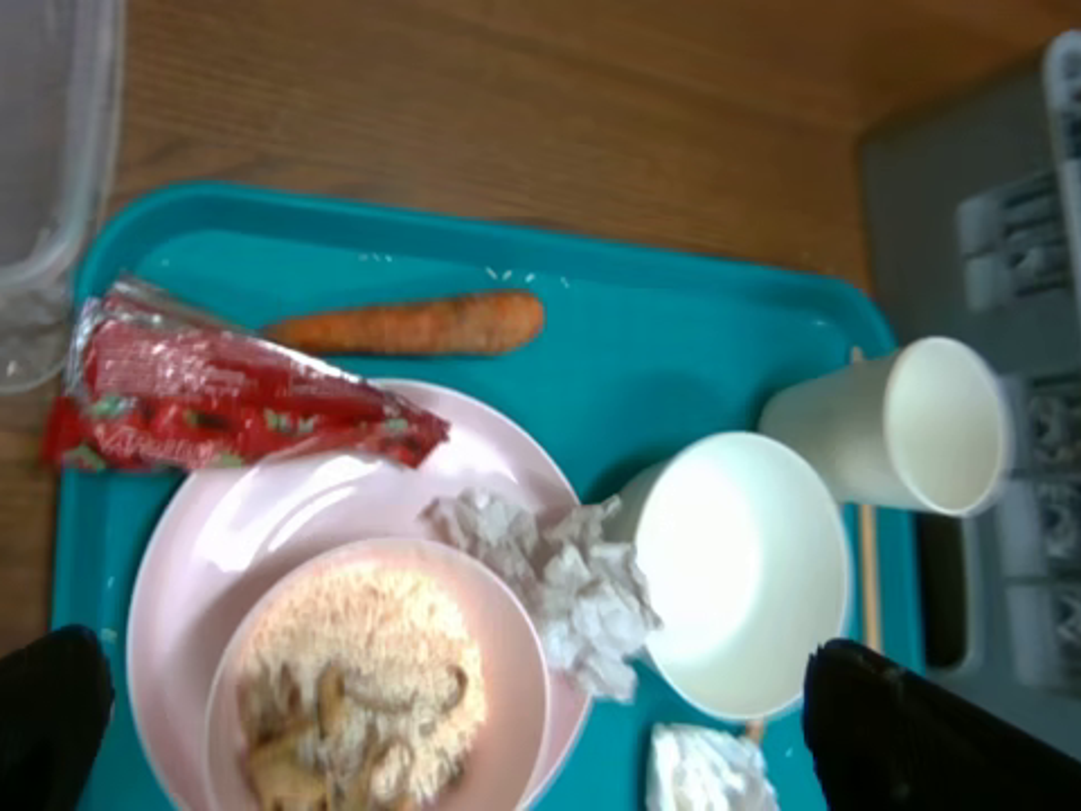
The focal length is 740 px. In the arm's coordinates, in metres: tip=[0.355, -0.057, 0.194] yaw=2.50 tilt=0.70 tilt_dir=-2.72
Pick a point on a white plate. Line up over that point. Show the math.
White plate: pixel (176, 620)
Going straight down, the gripper lands at: (258, 565)
Gap right in the picture ≈ -0.028 m
Gap up in the picture ≈ -0.019 m
Picture right, in the arm's axes = (cos(yaw), sin(yaw)) = (cos(2.50), sin(2.50)) = (-0.801, 0.598)
Picture up, in the arm's axes = (-sin(yaw), cos(yaw)) = (-0.598, -0.801)
Move = gap right × picture right + gap up × picture up = -0.028 × (-0.801, 0.598) + (-0.019) × (-0.598, -0.801) = (0.034, -0.002) m
Target = tip + move = (0.355, -0.057) + (0.034, -0.002) = (0.389, -0.059) m
Distance to move = √(0.034² + (-0.002)²) = 0.034 m
Lined up to begin with (within 0.02 m)? 0.034 ≥ 0.02, so no
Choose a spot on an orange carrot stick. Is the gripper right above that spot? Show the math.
Orange carrot stick: pixel (408, 327)
Going straight down, the gripper lands at: (258, 565)
Gap right in the picture ≈ 0.052 m
Gap up in the picture ≈ 0.093 m
Picture right, in the arm's axes = (cos(yaw), sin(yaw)) = (cos(2.50), sin(2.50)) = (-0.801, 0.598)
Picture up, in the arm's axes = (-sin(yaw), cos(yaw)) = (-0.598, -0.801)
Move = gap right × picture right + gap up × picture up = 0.052 × (-0.801, 0.598) + 0.093 × (-0.598, -0.801) = (-0.097, -0.043) m
Target = tip + move = (0.355, -0.057) + (-0.097, -0.043) = (0.258, -0.100) m
Distance to move = √((-0.097)² + (-0.043)²) = 0.106 m
Lined up (within 0.02 m)? 0.106 ≥ 0.02, so no
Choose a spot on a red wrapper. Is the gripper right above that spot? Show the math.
Red wrapper: pixel (235, 404)
Going straight down, the gripper lands at: (258, 565)
Gap right in the picture ≈ -0.014 m
Gap up in the picture ≈ 0.056 m
Picture right, in the arm's axes = (cos(yaw), sin(yaw)) = (cos(2.50), sin(2.50)) = (-0.801, 0.598)
Picture up, in the arm's axes = (-sin(yaw), cos(yaw)) = (-0.598, -0.801)
Move = gap right × picture right + gap up × picture up = -0.014 × (-0.801, 0.598) + 0.056 × (-0.598, -0.801) = (-0.022, -0.053) m
Target = tip + move = (0.355, -0.057) + (-0.022, -0.053) = (0.333, -0.110) m
Distance to move = √((-0.022)² + (-0.053)²) = 0.057 m
Lined up (within 0.02 m)? 0.057 ≥ 0.02, so no
